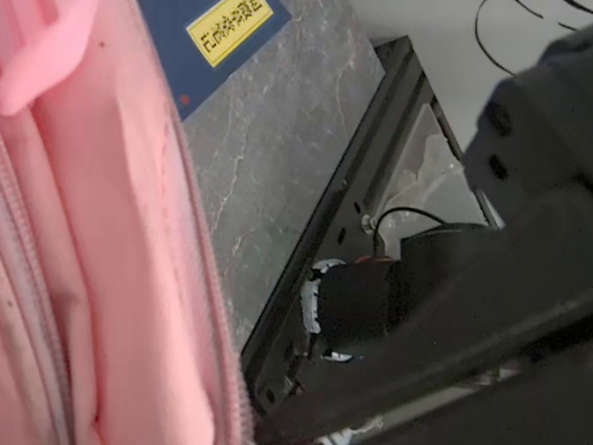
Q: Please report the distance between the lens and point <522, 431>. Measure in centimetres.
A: Approximately 12.1 cm
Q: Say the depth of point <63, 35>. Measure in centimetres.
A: Approximately 10.4 cm
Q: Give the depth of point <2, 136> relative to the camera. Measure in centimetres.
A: Approximately 10.7 cm
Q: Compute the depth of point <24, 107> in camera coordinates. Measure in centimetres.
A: Approximately 11.1 cm
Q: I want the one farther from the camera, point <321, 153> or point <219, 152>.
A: Point <321, 153>
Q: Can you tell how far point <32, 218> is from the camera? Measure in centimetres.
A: Approximately 10.9 cm
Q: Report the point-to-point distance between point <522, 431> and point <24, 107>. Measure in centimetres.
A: Approximately 10.8 cm
